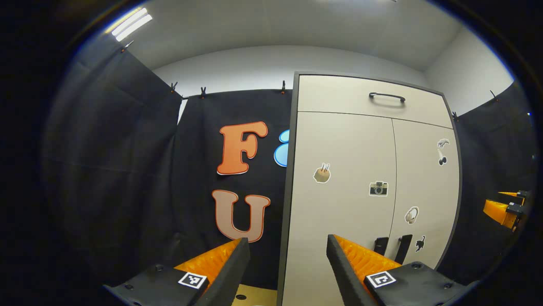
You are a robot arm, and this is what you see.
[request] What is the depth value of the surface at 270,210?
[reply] Around 79.8 cm.
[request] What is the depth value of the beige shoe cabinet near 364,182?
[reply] Around 37.9 cm.
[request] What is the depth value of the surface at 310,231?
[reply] Around 37.8 cm.
